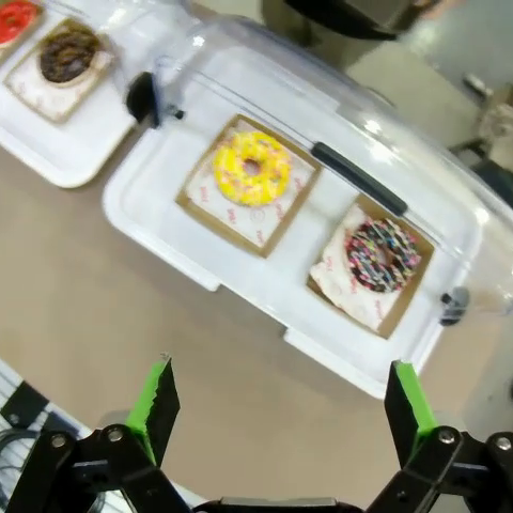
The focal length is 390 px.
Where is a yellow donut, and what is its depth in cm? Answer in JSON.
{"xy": [252, 165], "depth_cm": 47.1}
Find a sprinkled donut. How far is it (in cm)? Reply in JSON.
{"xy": [383, 255], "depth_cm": 47.6}
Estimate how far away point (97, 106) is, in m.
0.456
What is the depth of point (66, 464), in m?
0.085
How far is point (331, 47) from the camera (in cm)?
78.2
